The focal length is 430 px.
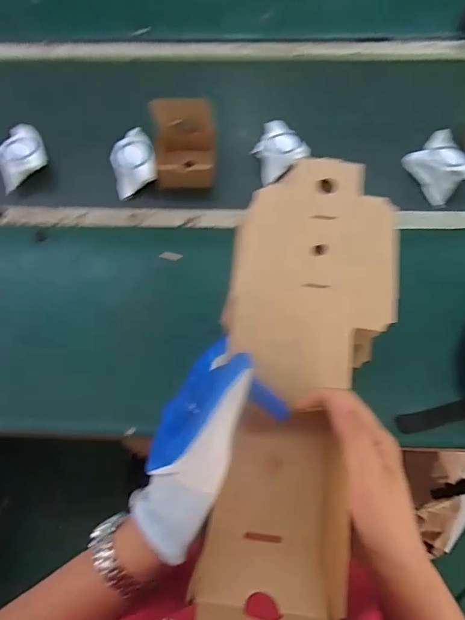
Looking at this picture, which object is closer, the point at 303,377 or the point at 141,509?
the point at 141,509

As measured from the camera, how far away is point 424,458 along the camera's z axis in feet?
3.530

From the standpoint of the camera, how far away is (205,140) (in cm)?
74.5

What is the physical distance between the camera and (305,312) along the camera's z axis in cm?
51.4

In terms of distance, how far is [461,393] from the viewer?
56.9 cm

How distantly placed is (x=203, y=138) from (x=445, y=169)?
0.416 metres

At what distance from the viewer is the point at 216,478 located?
11.77 inches

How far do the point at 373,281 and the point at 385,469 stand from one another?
0.916 feet

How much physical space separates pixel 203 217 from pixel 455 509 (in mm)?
1032

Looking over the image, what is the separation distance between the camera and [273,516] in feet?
1.127

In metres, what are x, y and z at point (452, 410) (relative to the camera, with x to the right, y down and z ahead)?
(0.290, 0.133, 0.564)

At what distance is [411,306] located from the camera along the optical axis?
74.9 centimetres

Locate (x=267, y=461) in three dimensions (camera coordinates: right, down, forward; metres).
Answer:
(0.029, 0.127, 0.355)

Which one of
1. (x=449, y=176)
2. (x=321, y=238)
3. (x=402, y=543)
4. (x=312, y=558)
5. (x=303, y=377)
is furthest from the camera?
(x=449, y=176)

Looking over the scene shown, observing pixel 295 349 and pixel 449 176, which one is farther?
pixel 449 176

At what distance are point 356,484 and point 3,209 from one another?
72.8 centimetres

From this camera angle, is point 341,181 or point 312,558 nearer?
point 312,558

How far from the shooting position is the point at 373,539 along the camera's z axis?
0.955 feet

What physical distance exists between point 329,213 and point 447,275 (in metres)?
0.292

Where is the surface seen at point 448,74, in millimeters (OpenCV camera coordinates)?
(517, -563, 1021)

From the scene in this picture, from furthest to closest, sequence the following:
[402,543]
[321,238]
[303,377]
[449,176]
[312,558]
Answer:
[449,176]
[321,238]
[303,377]
[312,558]
[402,543]

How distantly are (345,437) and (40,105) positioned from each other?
3.277 ft

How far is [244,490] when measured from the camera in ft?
1.140
